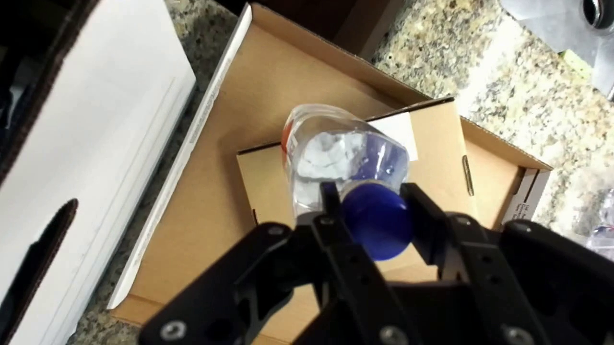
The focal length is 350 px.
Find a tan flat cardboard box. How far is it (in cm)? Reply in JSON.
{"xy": [446, 157], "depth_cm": 36.5}
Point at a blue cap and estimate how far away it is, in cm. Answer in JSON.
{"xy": [378, 220], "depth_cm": 15.0}
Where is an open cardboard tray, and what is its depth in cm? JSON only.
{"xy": [210, 192], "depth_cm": 37.2}
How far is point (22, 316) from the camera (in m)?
0.185
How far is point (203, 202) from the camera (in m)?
0.371
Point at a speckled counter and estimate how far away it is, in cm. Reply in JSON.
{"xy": [426, 38], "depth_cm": 41.7}
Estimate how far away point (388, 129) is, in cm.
35.1
